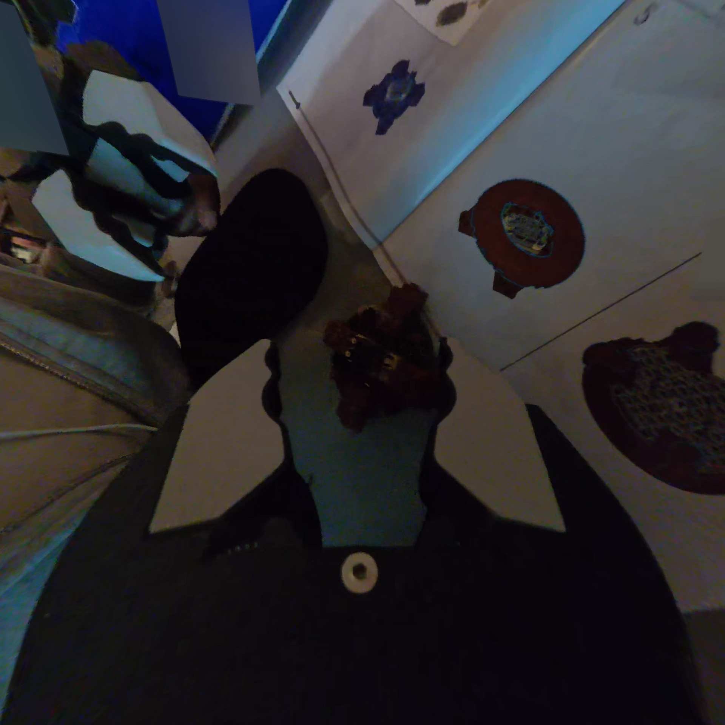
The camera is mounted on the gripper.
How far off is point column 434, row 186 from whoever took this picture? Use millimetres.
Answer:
Point column 434, row 186 sits about 163 millimetres away.
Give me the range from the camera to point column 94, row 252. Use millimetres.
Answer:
That's 143 millimetres.
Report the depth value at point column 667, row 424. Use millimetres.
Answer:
Close to 105 millimetres.
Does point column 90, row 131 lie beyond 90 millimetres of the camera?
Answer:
yes
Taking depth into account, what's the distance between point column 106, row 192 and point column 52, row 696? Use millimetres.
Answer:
Estimated: 237 millimetres.
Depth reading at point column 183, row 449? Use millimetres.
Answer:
It's about 75 millimetres away.
